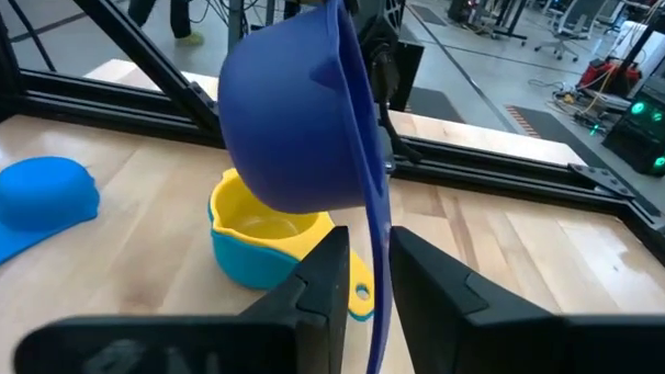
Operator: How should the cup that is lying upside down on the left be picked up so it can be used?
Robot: Grip it by its handle, lift it, and turn it over so the open side faces up.
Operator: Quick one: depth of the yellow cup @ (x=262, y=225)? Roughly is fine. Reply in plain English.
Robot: Roughly 291 millimeters.
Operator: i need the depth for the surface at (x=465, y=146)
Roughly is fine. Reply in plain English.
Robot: Roughly 467 millimeters from the viewpoint.
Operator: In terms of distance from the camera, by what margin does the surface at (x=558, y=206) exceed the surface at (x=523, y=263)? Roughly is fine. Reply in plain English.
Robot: Approximately 93 millimeters.
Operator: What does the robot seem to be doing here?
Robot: It seems to be stacking or nesting measuring cups inside one another.
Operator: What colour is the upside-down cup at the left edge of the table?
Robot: Bright blue
